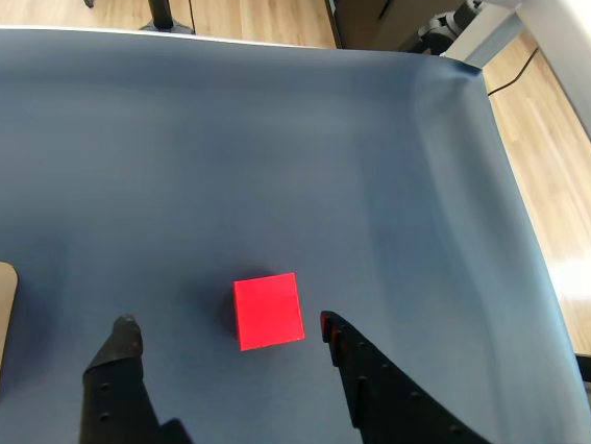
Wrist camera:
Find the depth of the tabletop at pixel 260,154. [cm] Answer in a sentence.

I'd estimate 27.5 centimetres.

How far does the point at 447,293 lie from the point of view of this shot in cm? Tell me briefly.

Looks like 27.7 centimetres.

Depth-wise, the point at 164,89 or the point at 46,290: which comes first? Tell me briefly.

Should be the point at 46,290.

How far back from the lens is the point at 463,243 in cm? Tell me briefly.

Looks like 29.5 centimetres.

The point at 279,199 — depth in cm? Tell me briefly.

26.8 centimetres.

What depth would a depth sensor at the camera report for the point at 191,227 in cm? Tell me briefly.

Depth: 24.6 centimetres.

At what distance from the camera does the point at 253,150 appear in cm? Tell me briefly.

Close to 27.5 centimetres.

